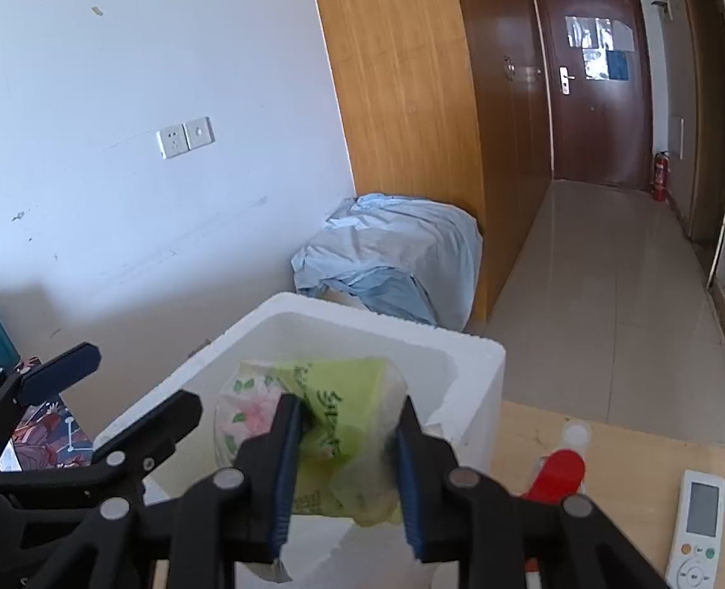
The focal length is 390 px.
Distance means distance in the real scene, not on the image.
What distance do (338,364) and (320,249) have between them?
1279mm

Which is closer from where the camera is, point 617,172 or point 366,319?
point 366,319

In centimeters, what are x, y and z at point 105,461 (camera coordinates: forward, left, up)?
(10.0, 8.7, -5.6)

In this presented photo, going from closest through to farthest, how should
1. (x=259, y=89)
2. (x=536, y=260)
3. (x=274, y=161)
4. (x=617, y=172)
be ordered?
(x=259, y=89) → (x=274, y=161) → (x=536, y=260) → (x=617, y=172)

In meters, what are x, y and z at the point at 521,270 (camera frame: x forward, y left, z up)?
(1.995, -0.878, 0.134)

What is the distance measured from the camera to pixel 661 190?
2.58m

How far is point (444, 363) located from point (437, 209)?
1312mm

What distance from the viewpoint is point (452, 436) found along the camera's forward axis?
151 mm

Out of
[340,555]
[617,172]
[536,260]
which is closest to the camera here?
[340,555]

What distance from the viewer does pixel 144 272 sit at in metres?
0.94

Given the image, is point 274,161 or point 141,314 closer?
point 141,314

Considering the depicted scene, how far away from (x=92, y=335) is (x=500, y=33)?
6.765ft

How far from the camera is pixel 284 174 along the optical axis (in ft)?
4.33

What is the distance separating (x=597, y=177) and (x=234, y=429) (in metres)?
3.96

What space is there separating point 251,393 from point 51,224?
2.990 ft

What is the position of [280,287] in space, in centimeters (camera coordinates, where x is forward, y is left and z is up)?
(140.1, 30.2, 2.5)

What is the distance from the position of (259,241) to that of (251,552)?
128.1 centimetres

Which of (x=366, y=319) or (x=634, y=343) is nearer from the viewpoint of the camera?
(x=366, y=319)

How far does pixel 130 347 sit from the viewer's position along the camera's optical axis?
925 millimetres

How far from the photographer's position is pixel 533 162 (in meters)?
2.35

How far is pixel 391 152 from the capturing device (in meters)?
1.51

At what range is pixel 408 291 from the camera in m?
1.18

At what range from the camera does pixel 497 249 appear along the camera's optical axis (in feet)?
5.51
